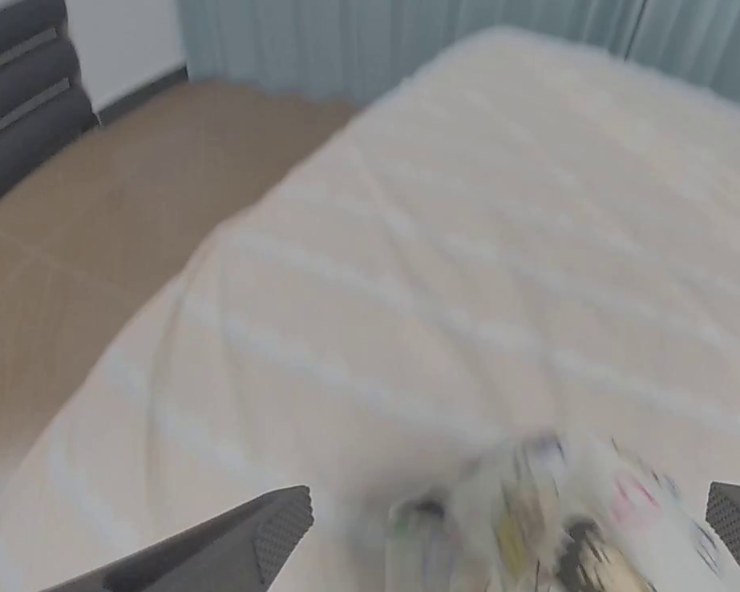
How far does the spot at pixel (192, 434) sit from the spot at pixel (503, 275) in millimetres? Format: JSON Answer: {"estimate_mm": 244}
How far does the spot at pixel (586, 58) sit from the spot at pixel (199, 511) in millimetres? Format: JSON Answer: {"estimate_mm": 978}
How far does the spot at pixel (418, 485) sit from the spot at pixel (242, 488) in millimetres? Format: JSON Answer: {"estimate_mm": 97}
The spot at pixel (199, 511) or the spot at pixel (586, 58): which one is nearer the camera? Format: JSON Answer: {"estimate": "spot at pixel (199, 511)"}
